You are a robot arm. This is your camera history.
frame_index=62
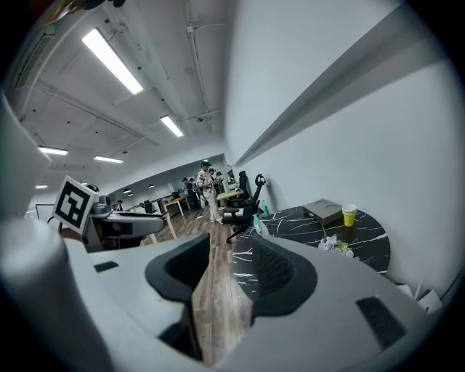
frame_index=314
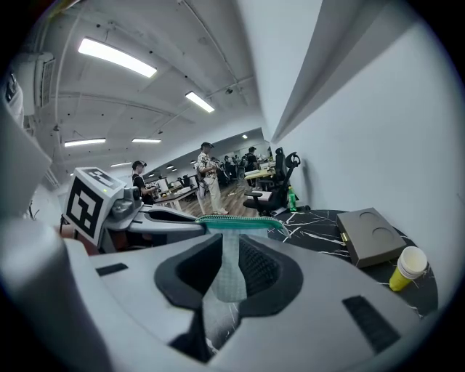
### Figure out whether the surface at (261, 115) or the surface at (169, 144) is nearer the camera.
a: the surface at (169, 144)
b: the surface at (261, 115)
b

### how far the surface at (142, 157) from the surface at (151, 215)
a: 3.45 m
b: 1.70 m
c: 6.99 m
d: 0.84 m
c

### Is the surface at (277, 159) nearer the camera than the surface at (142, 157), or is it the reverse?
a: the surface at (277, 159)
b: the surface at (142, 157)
a

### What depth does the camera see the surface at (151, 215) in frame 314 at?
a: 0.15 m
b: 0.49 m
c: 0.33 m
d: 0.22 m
a

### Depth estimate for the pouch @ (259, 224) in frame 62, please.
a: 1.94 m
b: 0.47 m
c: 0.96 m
b

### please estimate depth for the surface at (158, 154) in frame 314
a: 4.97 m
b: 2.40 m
a

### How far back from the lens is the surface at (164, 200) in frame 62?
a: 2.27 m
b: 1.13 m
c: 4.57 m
c

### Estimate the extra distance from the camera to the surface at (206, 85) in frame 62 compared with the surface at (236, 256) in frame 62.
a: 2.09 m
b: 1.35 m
b

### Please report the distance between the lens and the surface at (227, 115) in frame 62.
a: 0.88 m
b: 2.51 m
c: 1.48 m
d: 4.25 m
b

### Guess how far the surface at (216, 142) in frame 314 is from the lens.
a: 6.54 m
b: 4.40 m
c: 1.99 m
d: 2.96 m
b

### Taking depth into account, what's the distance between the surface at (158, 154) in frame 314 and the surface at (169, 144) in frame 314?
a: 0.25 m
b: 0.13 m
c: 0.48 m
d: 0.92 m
d

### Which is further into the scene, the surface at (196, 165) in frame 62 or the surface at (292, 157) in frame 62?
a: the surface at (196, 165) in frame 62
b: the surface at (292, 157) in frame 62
a

